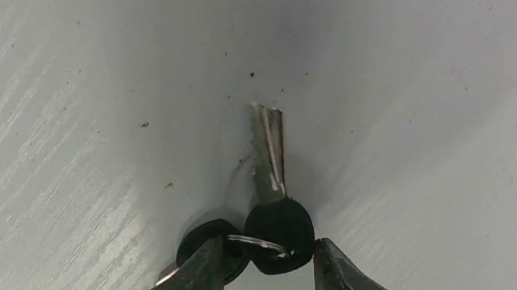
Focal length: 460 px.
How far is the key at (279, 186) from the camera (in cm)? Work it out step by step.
Physical size ≈ 5.3 cm
Edge pixels: (279, 110), (279, 273)
Apparent size = 273 − 110 = 163 px
Depth = focal length × physical size ÷ apparent size = 460 × 5.3 ÷ 163 = 15.0 cm
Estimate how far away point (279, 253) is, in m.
0.151
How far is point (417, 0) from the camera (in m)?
0.140
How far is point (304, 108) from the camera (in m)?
0.146
